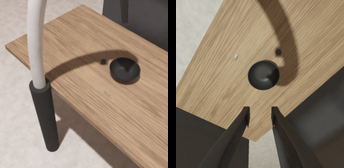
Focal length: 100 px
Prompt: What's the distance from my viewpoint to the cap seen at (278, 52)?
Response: 41.9 cm

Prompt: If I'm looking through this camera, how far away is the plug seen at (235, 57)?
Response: 42.9 cm

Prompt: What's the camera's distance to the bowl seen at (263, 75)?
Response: 47.5 cm

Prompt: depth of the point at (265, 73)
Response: 47.1 cm

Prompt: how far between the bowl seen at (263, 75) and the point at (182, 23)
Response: 95.2 cm

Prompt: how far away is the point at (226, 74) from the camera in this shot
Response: 46.6 cm

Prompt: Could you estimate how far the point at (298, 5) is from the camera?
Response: 36.7 cm

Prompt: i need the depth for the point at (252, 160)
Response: 192.5 cm

